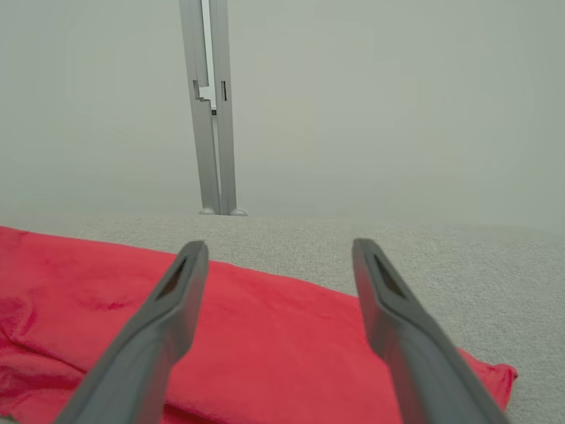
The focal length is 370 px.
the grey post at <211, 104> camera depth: 28.0 inches.
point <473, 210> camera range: 30.3 inches.
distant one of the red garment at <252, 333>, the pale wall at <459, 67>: The pale wall.
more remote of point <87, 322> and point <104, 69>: Point <104, 69>.
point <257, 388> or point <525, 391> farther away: Point <525, 391>.
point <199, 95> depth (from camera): 27.8 inches.
